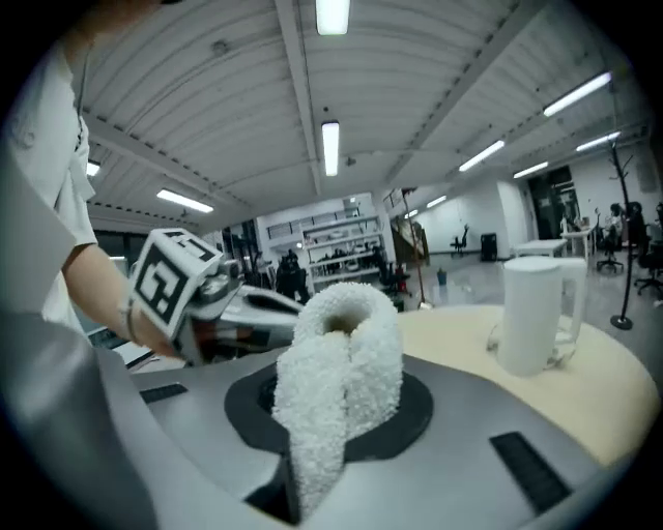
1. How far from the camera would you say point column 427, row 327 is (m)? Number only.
0.526
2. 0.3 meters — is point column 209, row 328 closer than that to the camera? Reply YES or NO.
YES.
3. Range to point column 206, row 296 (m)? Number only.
0.114
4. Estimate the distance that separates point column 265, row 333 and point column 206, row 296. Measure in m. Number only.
0.062
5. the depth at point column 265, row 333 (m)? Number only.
0.126
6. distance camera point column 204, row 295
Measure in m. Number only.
0.113
